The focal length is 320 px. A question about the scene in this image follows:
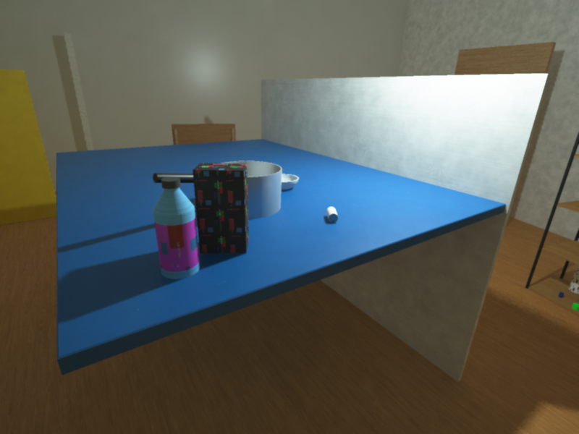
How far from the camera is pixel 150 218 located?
2.759ft

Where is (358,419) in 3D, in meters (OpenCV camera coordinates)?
(0.244, 0.715, 1.139)

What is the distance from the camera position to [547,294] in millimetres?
1870

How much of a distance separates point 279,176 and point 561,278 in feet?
7.04

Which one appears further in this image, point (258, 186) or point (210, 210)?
point (258, 186)

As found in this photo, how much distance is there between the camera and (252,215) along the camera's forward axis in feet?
2.80

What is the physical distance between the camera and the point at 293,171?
137.6 cm

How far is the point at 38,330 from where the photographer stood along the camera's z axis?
1508mm

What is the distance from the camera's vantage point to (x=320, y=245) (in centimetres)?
71.9

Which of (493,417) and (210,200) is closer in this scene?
(210,200)

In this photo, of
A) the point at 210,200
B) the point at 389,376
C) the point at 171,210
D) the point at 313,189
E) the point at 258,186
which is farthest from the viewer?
the point at 389,376

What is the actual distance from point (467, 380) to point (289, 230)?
3.565 ft

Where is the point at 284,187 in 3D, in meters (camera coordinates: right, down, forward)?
(-0.018, -0.099, 1.091)

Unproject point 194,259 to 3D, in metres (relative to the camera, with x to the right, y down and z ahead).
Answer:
(-0.174, 0.077, 0.588)

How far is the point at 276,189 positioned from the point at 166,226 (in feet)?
1.26

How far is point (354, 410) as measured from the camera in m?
1.17

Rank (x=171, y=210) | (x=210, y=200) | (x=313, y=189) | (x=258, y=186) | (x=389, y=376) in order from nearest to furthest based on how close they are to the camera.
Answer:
(x=171, y=210) < (x=210, y=200) < (x=258, y=186) < (x=313, y=189) < (x=389, y=376)

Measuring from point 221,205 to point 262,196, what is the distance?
22.0cm

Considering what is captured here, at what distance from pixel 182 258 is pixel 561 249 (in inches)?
84.22

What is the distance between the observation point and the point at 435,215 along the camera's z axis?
917 mm

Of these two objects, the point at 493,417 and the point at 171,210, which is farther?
the point at 493,417

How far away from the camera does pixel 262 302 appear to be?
1.75 metres

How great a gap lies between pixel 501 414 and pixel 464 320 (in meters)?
0.34
